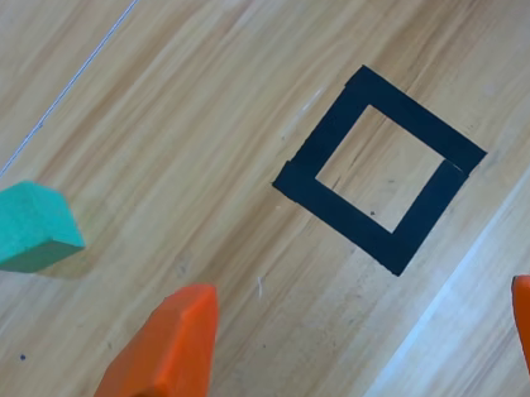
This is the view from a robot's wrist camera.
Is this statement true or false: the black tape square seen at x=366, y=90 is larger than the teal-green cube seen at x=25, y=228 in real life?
true
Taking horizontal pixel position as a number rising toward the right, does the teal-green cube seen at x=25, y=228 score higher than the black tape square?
no
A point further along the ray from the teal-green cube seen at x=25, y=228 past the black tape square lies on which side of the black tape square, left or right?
right
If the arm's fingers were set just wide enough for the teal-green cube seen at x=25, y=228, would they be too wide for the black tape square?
no
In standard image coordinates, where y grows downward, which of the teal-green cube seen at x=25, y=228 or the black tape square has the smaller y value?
the black tape square
